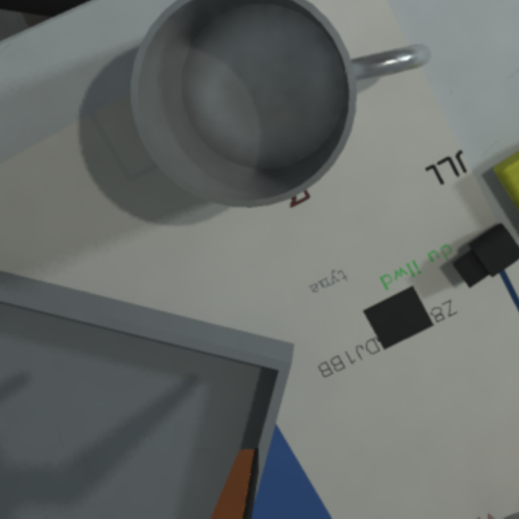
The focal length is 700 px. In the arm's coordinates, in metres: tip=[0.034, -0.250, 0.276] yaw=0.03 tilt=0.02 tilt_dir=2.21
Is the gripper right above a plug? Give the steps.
Plug: at (488, 255)
Going straight down, the gripper lands at: (368, 206)
Error right in the picture ≈ 0.063 m
Error up in the picture ≈ -0.022 m
Picture right, in the arm's axes = (cos(yaw), sin(yaw)) = (cos(0.03), sin(0.03)) = (1.000, 0.030)
Picture up, in the arm's axes = (-sin(yaw), cos(yaw)) = (-0.030, 1.000)
Move = error right * picture right + error up * picture up = 0.063 * (1.000, 0.030) + (-0.022) * (-0.030, 1.000) = (0.064, -0.020) m
New position = tip + move = (0.034, -0.250) + (0.064, -0.020) = (0.098, -0.270) m
Length of the move = sqrt(0.064^2 + (-0.020)^2) = 0.067 m
Lined up (within 0.02 m)? 0.067 >= 0.02, so no
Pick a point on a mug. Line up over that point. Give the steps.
Mug: at (250, 91)
Going straight down, the gripper lands at: (368, 206)
Error right in the picture ≈ -0.064 m
Error up in the picture ≈ 0.061 m
Picture right, in the arm's axes = (cos(yaw), sin(yaw)) = (cos(0.03), sin(0.03)) = (1.000, 0.030)
Picture up, in the arm's axes = (-sin(yaw), cos(yaw)) = (-0.030, 1.000)
Move = error right * picture right + error up * picture up = -0.064 * (1.000, 0.030) + 0.061 * (-0.030, 1.000) = (-0.066, 0.059) m
New position = tip + move = (0.034, -0.250) + (-0.066, 0.059) = (-0.032, -0.191) m
Length of the move = sqrt((-0.066)^2 + 0.059^2) = 0.089 m
Lined up before the move (within 0.02 m)? 0.089 >= 0.02, so no
